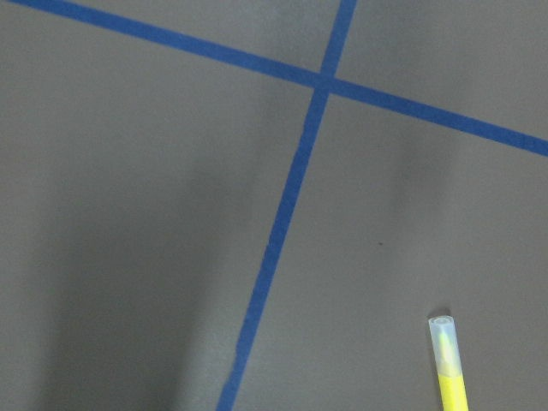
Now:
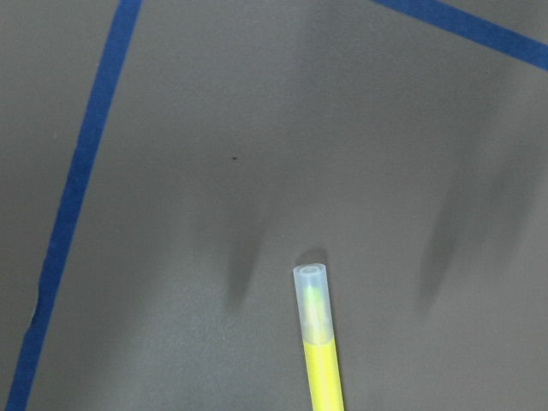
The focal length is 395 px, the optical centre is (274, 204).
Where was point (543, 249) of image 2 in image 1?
out of view
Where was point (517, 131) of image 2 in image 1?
out of view
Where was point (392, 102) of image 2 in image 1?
[472, 170]
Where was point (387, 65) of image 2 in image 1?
[469, 143]
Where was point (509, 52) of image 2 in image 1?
out of view
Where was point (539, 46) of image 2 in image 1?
out of view
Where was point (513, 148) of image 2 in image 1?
out of view
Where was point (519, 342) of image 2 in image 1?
out of view
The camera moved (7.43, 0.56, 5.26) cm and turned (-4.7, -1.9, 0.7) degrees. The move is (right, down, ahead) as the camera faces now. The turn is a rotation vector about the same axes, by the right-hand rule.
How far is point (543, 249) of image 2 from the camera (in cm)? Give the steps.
Same point in image 1: out of view, so can't triangulate
Estimated depth ≈ 19.5 cm
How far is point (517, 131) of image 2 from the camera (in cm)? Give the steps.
Same point in image 1: out of view, so can't triangulate
Estimated depth ≈ 18.5 cm
